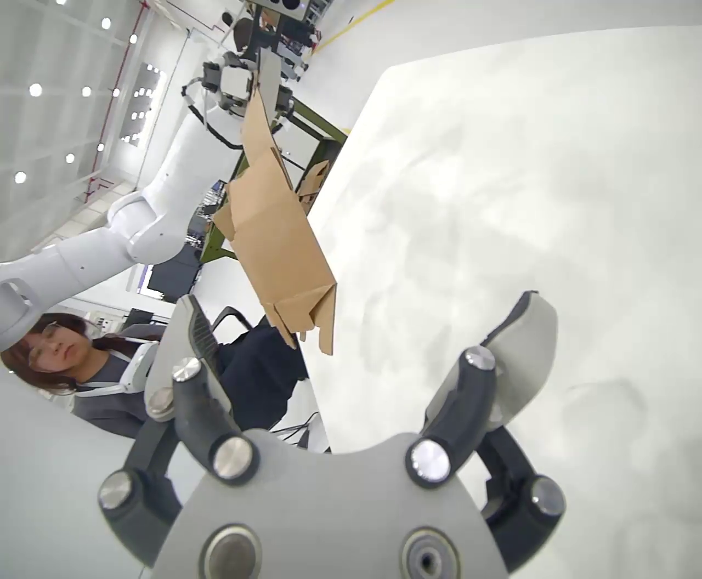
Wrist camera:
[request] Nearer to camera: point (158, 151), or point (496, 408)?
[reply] point (496, 408)
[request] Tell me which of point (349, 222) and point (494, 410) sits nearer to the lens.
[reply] point (494, 410)
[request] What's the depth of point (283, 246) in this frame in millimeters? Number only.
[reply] 218
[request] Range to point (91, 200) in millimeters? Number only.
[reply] 5119
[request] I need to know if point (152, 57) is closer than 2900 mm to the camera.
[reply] no
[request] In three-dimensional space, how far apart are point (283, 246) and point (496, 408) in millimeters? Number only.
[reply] 184
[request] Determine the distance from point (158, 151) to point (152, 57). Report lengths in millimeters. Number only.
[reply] 1870
